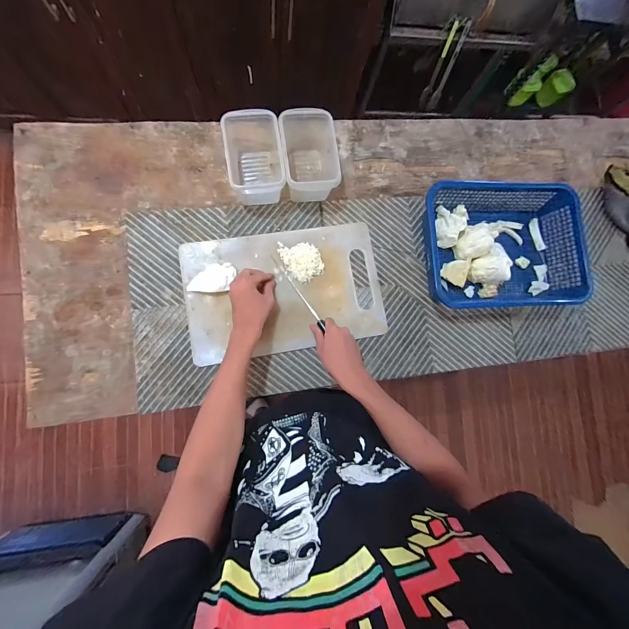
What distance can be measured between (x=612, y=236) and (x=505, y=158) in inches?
12.86

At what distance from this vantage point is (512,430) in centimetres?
163.3

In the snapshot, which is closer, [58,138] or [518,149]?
[58,138]

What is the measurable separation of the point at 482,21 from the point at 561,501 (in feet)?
7.635

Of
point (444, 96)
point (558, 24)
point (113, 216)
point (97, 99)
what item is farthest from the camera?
point (444, 96)

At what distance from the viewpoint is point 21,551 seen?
1.044 metres

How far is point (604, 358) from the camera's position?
1.736m

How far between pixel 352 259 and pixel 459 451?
4.787ft

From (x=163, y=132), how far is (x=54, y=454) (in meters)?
1.481

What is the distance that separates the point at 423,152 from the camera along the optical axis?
0.713 metres

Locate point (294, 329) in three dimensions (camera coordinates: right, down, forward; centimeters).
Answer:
(-4.1, 3.1, 62.7)

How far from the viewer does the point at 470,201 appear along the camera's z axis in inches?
26.32

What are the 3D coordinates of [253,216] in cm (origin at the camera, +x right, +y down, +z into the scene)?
(-12.8, -20.7, 64.7)

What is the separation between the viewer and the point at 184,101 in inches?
50.26

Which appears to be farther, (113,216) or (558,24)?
(558,24)

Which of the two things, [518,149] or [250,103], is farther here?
[250,103]

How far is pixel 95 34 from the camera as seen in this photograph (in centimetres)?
102.5

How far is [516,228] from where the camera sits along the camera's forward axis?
0.682 metres

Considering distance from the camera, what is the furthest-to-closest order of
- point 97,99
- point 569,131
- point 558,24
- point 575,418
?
point 575,418
point 97,99
point 558,24
point 569,131

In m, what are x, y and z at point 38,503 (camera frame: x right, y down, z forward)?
(-1.175, 0.803, 1.295)

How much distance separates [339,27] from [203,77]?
552 mm

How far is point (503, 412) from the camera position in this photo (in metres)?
1.643

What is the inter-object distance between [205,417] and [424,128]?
2.544 feet
